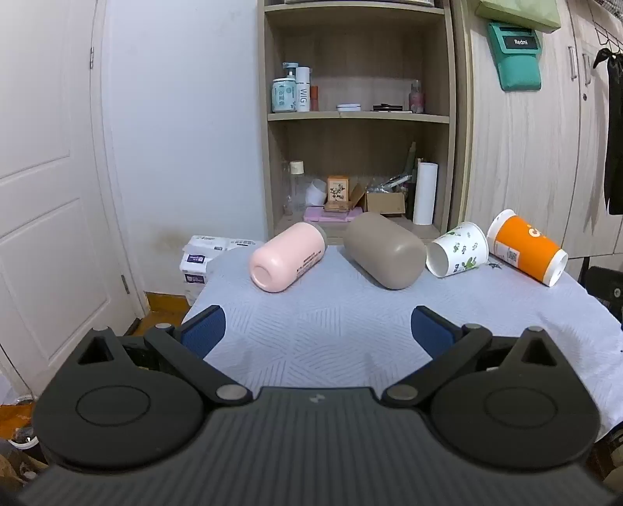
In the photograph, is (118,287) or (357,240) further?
(118,287)

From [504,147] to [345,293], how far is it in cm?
56.8

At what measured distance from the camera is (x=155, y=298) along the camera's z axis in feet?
4.580

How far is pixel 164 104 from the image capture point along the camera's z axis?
39.83 inches

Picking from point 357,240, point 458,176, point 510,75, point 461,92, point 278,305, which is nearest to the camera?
point 278,305

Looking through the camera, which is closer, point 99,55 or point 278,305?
point 278,305

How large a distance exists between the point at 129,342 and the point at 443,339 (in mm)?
117

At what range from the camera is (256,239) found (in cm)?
120.6

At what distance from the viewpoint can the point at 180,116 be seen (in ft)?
3.387

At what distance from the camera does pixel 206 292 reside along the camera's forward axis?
363 millimetres

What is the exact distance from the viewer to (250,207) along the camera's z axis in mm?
1160

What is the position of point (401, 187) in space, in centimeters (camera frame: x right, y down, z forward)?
(28.3, -17.4, 91.7)

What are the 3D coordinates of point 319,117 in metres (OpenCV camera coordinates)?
(0.012, -0.303, 0.677)

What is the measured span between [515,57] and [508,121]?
17.1 cm

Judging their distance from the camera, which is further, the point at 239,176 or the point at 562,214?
the point at 239,176

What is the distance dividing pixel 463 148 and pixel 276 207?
53.2cm

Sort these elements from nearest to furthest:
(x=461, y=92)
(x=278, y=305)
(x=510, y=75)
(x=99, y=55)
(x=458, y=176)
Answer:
(x=278, y=305)
(x=510, y=75)
(x=461, y=92)
(x=458, y=176)
(x=99, y=55)

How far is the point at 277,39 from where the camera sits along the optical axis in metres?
0.704

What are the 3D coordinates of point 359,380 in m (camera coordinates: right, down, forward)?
(0.039, 0.123, 0.232)

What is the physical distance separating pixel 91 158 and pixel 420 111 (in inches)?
53.16

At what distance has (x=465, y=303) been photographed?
0.330 metres

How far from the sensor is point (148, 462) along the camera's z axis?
1.39 inches

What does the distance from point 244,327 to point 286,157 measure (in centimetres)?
71.0
